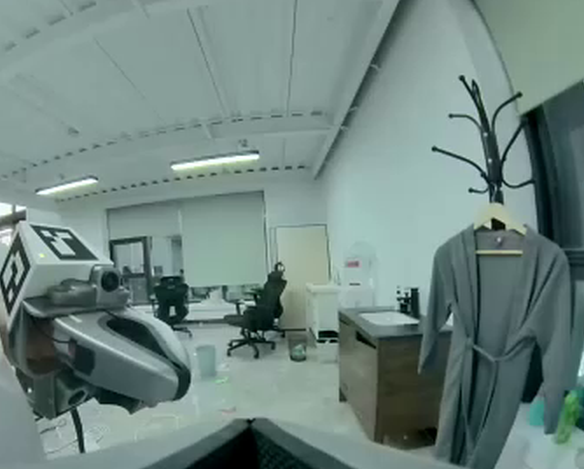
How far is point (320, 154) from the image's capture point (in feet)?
13.460

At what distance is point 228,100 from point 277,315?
275.6 centimetres

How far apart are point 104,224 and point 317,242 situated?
13.089 feet

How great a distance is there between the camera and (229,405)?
177.0cm

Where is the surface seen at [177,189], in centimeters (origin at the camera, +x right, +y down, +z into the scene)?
(-204.4, -86.1, 455.1)

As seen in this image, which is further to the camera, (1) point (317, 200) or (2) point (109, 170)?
(1) point (317, 200)

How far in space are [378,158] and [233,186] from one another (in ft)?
9.465

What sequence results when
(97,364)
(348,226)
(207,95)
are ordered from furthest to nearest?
(348,226)
(207,95)
(97,364)

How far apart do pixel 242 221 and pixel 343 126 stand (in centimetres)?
230.4

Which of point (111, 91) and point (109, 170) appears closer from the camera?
point (111, 91)

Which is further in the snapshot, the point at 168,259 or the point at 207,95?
the point at 168,259

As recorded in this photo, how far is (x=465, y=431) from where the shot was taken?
0.695 meters

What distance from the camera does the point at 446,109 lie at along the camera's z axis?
1378mm

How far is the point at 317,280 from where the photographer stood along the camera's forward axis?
13.940 ft

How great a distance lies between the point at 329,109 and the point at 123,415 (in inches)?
147.65

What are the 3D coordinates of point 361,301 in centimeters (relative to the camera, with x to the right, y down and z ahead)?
(67.3, 62.9, 247.0)

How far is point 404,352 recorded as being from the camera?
1205 mm

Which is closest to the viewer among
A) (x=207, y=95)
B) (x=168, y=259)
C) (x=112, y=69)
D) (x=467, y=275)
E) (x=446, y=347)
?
(x=467, y=275)

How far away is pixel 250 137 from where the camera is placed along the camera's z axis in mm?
3294

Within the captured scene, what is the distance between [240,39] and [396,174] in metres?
1.596

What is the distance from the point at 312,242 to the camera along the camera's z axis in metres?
4.419

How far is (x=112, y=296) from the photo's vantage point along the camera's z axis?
0.187 m

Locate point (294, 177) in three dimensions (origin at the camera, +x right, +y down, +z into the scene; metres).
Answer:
(0.055, -1.009, 4.752)
